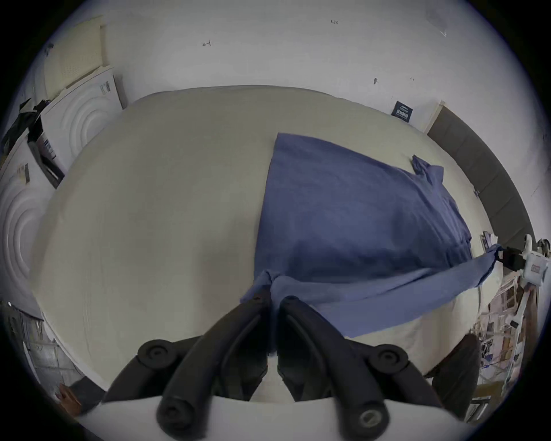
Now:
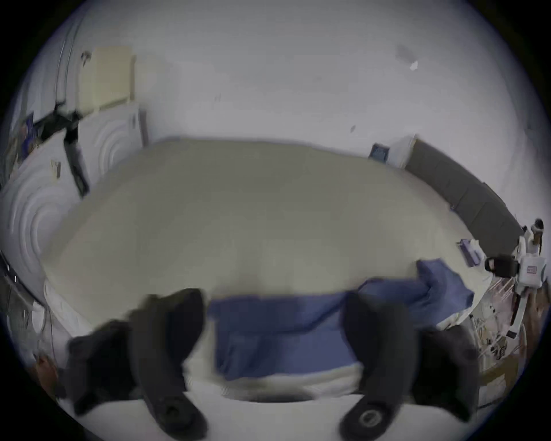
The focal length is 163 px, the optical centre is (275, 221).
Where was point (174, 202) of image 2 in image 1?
[144, 182]
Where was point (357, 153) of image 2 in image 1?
[377, 108]
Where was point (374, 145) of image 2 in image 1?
[397, 103]
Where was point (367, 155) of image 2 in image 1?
[388, 112]
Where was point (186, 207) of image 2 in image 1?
[159, 189]
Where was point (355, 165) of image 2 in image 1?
[380, 123]
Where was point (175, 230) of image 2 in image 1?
[145, 234]
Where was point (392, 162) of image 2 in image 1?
[415, 124]
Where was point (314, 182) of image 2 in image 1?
[341, 141]
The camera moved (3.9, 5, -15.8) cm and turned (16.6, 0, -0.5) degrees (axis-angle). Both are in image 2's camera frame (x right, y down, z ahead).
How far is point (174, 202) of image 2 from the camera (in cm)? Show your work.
Same point in image 1: (144, 182)
Lens distortion: too large to triangulate
Depth ~ 41.5 cm
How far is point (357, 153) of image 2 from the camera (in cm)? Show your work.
Same point in image 1: (377, 108)
Lens distortion: too large to triangulate
Depth ~ 109.8 cm
